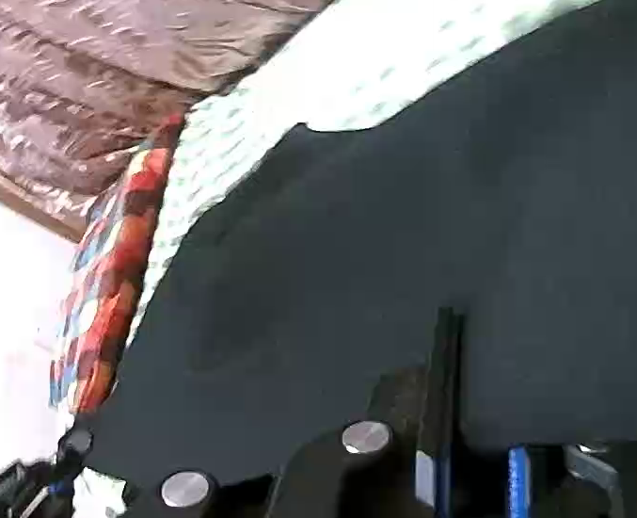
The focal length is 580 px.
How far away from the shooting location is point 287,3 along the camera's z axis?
56.7 centimetres

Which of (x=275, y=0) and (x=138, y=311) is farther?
(x=138, y=311)

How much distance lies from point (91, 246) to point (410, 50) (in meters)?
0.702

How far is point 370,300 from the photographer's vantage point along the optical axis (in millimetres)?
156

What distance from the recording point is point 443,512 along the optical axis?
0.074 meters

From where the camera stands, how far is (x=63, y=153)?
97.0 cm

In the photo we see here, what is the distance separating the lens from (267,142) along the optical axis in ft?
1.686

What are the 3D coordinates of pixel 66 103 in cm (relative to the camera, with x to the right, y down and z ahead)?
(-41.7, -22.8, 84.4)

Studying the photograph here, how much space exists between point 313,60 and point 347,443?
1.524ft

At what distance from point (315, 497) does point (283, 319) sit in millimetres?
109

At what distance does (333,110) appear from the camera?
0.417 metres

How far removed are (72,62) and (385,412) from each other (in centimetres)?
80.3

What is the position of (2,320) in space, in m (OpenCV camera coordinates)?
(-1.079, 0.233, 1.734)

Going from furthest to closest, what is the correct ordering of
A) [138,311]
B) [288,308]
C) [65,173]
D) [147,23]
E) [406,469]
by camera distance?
1. [65,173]
2. [138,311]
3. [147,23]
4. [288,308]
5. [406,469]

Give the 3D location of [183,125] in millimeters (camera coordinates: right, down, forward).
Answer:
(-199, -183, 803)

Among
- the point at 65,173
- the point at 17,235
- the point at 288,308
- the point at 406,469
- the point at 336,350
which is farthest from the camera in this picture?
the point at 17,235

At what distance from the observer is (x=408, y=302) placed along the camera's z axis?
0.145 metres

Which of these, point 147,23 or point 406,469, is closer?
point 406,469

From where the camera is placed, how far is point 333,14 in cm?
52.0

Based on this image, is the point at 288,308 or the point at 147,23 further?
the point at 147,23

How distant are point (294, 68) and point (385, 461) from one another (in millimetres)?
507

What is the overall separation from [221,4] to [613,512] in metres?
0.605

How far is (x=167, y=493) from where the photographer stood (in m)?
0.078
